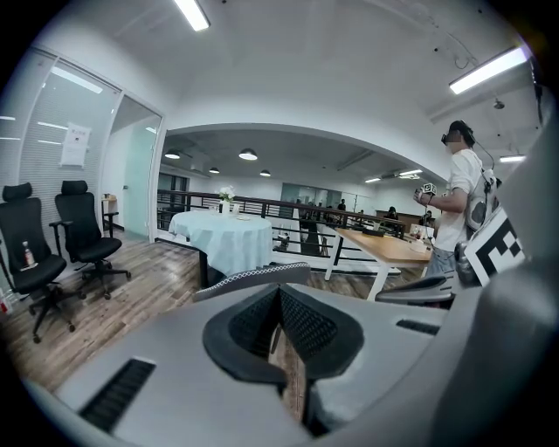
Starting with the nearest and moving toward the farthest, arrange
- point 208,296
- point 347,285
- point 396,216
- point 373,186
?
point 208,296 < point 347,285 < point 396,216 < point 373,186

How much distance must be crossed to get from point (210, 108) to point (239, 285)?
2.755 metres

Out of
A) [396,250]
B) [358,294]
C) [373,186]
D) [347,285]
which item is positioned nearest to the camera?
[396,250]

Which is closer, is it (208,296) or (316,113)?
(208,296)

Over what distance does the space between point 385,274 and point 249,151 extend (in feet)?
12.529

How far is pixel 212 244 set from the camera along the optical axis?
86.5 centimetres

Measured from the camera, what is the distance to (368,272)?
1.927m

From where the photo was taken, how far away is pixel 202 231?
33.25 inches

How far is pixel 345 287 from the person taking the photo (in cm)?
156.2

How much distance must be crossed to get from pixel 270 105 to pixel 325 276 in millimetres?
2741

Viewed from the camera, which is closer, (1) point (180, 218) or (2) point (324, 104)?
(1) point (180, 218)

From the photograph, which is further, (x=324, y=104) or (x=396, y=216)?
(x=396, y=216)

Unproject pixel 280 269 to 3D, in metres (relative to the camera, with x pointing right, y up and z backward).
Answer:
(0.007, -0.133, -0.350)

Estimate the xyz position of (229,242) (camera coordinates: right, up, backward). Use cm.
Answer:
(-35.2, -15.4, -91.1)

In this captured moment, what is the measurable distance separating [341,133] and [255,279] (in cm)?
229.2

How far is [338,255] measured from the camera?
6.586ft

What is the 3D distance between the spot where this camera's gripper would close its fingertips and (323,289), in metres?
1.711

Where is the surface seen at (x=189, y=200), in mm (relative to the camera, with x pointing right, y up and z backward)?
(-1575, 367, -2061)

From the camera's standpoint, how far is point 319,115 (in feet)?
5.457

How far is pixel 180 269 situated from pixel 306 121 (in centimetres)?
275.4

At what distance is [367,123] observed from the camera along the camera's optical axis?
162.8 cm

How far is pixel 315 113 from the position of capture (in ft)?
5.451

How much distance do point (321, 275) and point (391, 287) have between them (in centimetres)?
118.2

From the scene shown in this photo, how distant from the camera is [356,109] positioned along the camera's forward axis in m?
1.594

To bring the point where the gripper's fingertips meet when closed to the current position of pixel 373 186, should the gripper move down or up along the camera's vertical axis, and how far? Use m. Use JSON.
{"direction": "up", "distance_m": 1.784}

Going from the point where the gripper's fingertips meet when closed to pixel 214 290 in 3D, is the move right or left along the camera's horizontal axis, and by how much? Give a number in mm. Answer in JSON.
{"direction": "left", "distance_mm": 161}

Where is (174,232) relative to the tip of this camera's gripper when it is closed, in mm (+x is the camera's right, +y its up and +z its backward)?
(-902, -47, -851)
